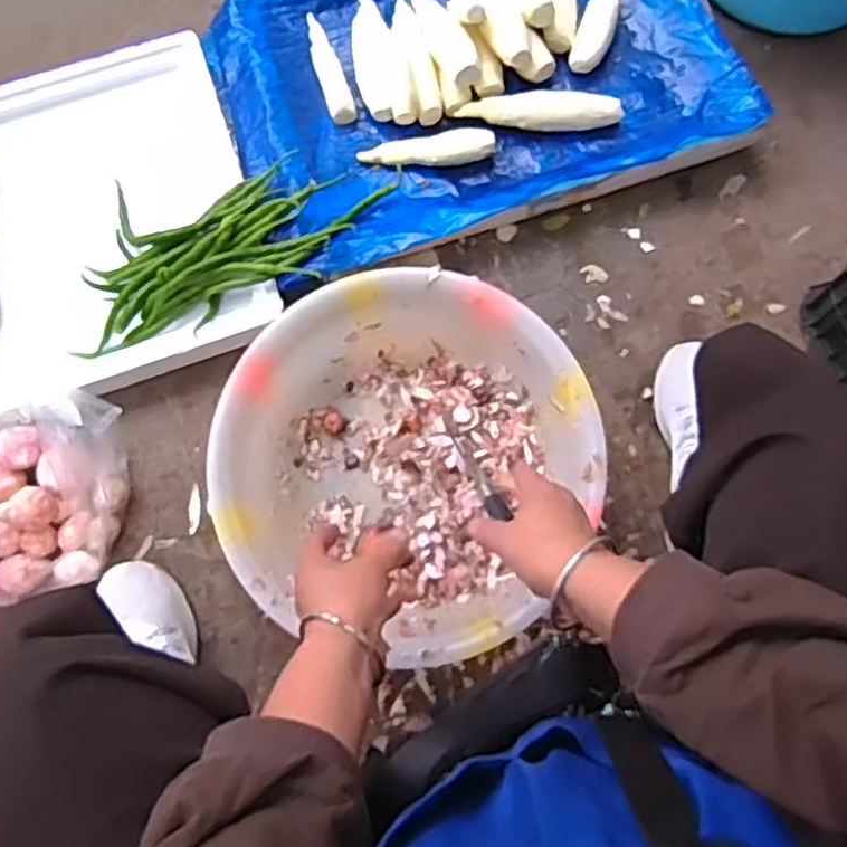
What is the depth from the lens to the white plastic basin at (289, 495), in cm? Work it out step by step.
Edge pixels: (410, 266), (410, 671)
True size across the line of sight ~ 42.3 cm
Apparent size = 671 - 266 = 405 px
Focal length ~ 780 px
Distance from the camera = focal length * true size / apparent size = 780 * 42.3 / 405 = 81.5 cm
